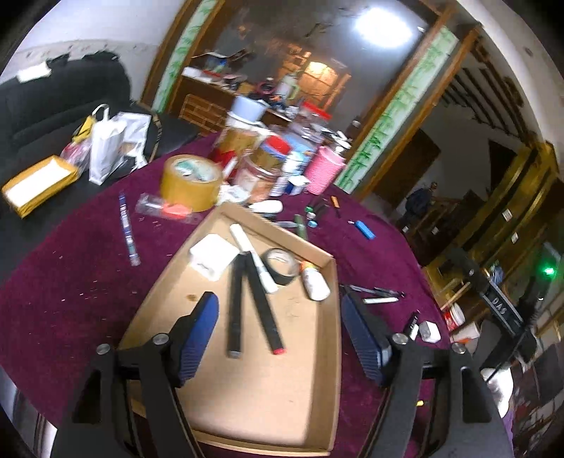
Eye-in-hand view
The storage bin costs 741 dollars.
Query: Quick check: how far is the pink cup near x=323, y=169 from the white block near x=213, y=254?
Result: About 0.441 m
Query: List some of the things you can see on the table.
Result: There are a cardboard box, a roll of tape, clear jars with red lids, a pink cup, pens and markers on the table.
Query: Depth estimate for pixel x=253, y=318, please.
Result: About 0.245 m
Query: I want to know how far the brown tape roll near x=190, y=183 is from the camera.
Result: About 0.300 m
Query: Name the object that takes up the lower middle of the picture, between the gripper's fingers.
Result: It is an open cardboard box with a few items inside.
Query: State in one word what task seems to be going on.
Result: Sorting
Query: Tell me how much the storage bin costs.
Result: 741 dollars
